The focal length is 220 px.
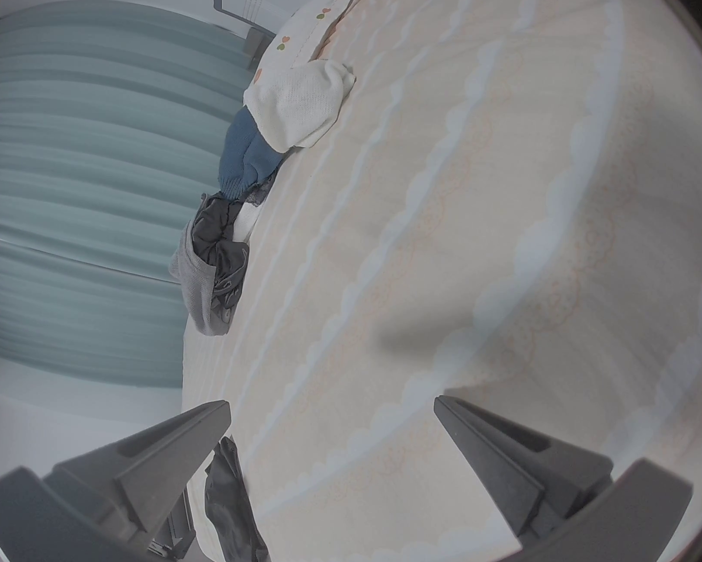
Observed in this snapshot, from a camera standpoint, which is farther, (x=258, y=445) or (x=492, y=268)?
(x=258, y=445)

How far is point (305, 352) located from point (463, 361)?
0.131 m

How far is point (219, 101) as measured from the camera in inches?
38.10

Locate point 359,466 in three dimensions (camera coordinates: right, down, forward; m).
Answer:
(0.008, 0.118, 0.117)

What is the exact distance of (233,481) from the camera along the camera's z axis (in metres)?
0.236

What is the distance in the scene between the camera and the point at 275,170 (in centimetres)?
36.4

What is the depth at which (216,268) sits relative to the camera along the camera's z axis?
358 millimetres

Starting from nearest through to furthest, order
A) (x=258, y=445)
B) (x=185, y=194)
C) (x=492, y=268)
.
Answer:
(x=492, y=268) → (x=258, y=445) → (x=185, y=194)

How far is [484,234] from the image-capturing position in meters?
0.099

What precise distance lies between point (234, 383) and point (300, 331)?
0.710 ft

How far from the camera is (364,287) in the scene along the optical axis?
0.152 meters

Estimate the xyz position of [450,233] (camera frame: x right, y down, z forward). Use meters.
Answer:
(0.052, -0.025, 0.114)

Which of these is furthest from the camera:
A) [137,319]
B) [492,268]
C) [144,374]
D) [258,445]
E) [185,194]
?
[144,374]

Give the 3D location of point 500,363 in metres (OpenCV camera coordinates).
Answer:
(0.064, 0.034, 0.083)

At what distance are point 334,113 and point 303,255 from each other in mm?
177

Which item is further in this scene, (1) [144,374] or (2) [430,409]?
(1) [144,374]

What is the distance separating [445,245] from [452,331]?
4.4cm

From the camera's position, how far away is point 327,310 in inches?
6.95

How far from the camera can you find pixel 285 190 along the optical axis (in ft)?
1.013

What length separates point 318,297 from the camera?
0.189 metres

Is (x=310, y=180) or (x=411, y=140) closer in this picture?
(x=411, y=140)

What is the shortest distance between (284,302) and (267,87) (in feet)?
0.850

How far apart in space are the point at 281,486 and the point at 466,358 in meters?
0.222
